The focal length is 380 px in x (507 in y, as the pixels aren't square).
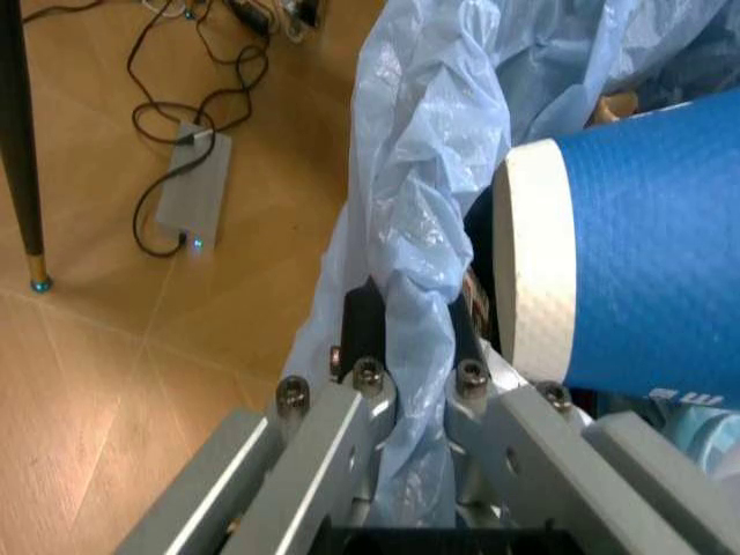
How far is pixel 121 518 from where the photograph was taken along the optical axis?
70.4cm

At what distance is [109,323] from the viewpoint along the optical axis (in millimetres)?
803

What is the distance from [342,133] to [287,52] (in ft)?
0.976

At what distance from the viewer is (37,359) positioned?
2.400 ft

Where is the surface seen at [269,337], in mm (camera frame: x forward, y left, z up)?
(933, 242, -104)

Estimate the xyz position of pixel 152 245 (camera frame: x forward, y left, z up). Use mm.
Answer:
(893, 513, 62)

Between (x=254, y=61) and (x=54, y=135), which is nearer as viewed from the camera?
(x=54, y=135)

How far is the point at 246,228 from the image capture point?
101.1 centimetres

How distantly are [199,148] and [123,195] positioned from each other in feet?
0.658

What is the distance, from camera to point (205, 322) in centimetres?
88.5

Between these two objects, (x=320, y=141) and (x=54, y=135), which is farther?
(x=320, y=141)

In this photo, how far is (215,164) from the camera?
0.994 meters

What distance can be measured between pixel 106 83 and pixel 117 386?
62.1 centimetres

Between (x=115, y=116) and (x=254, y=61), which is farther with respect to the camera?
(x=254, y=61)

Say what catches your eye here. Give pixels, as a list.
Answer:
- crinkled light-blue bag [428, 174]
- blue paper cup [646, 243]

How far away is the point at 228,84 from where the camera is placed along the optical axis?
3.782 ft

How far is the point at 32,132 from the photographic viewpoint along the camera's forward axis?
0.570m

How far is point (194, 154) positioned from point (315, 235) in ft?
1.152
